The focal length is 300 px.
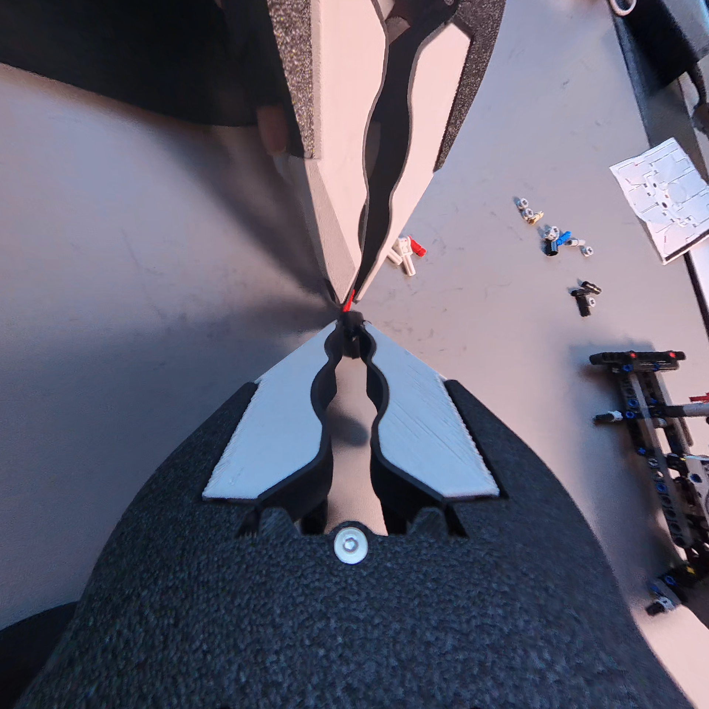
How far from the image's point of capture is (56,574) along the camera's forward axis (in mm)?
104

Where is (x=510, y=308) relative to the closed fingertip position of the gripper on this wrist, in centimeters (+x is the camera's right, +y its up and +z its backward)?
(10.7, 1.7, -5.1)

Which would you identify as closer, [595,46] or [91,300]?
[91,300]

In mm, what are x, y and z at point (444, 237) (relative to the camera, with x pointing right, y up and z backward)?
(59, 76, -194)

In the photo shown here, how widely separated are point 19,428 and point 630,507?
0.340 meters

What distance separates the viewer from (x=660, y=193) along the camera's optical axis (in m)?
0.297

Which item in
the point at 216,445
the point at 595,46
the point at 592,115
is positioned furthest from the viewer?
the point at 595,46

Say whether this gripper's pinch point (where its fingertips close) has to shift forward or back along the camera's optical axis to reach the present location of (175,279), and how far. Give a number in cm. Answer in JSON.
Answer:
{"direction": "back", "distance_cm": 1.8}

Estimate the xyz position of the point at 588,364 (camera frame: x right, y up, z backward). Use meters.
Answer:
(0.174, -0.007, -0.221)

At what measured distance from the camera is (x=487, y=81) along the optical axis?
0.784 ft

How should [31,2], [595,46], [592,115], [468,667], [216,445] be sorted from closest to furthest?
1. [468,667]
2. [216,445]
3. [31,2]
4. [592,115]
5. [595,46]

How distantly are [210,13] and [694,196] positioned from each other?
451 mm

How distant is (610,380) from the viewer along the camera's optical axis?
22.6cm

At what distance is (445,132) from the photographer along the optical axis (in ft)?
0.387

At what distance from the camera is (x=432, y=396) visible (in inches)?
3.57

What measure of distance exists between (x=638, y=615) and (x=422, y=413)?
9.81 inches

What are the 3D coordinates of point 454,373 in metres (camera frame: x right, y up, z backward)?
(0.059, -0.011, -0.177)

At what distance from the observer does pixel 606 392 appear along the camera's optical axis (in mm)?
221

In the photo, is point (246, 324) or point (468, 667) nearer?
point (468, 667)

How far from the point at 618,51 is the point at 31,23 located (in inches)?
20.26

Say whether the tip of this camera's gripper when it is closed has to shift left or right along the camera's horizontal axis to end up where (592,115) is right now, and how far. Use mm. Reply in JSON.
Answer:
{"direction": "right", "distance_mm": 229}

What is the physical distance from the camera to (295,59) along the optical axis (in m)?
0.078

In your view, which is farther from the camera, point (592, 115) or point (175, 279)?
point (592, 115)

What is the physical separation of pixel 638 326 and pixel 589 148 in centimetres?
16.9

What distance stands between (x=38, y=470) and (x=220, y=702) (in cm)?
12.0

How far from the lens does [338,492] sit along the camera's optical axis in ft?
0.467

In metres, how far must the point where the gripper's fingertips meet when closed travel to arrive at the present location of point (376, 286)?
0.032
